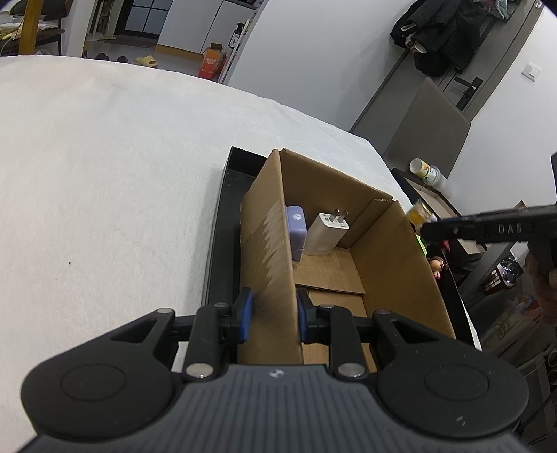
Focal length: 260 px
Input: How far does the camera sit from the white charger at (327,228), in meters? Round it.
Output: About 0.26 meters
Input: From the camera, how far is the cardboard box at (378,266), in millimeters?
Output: About 274 millimeters
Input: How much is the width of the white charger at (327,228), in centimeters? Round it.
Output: About 4 centimeters
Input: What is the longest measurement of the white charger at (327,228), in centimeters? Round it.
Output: About 6 centimeters
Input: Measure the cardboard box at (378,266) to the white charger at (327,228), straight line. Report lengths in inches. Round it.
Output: About 3 inches
